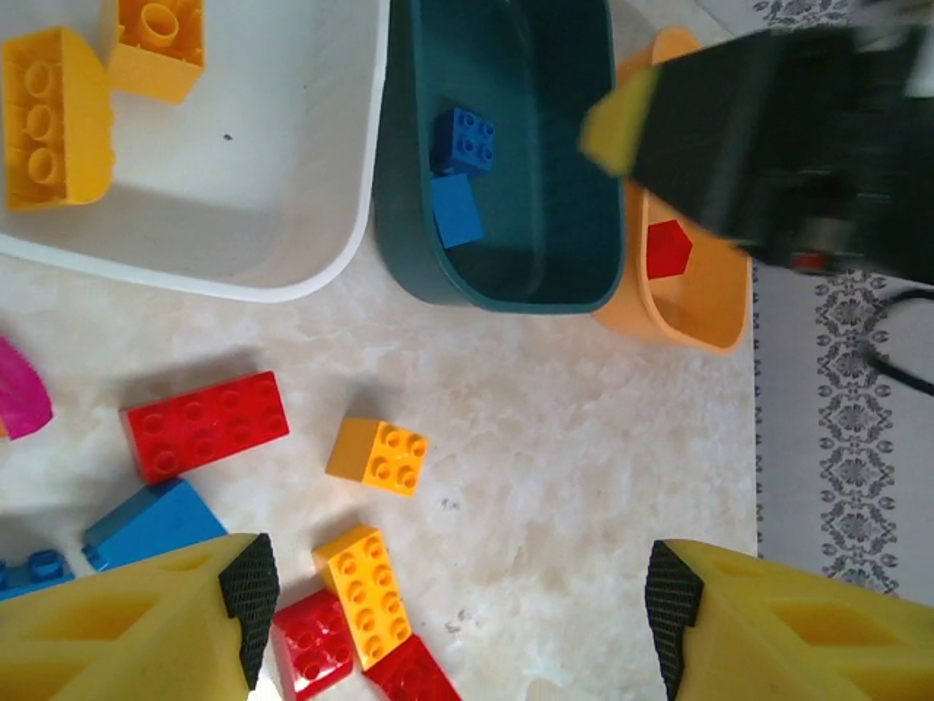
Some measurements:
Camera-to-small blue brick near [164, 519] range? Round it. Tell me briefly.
Close to 22 centimeters.
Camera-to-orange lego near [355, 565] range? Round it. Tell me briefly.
Close to 29 centimeters.
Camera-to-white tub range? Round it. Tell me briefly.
Close to 28 centimeters.
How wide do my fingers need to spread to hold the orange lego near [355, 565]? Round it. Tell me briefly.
3 centimeters, roughly.
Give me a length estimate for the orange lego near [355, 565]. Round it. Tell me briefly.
It's about 7 centimeters long.
